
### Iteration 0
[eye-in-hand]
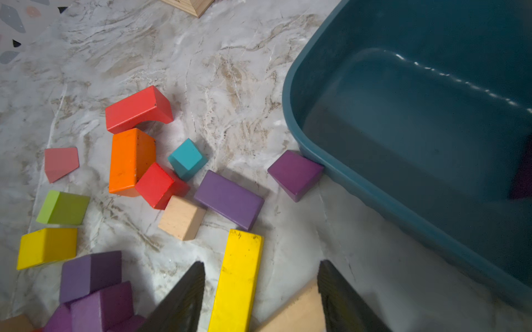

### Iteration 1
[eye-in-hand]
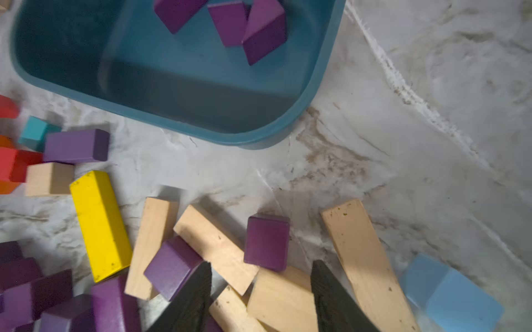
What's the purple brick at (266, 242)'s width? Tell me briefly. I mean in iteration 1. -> That'd be about 1.2 inches.
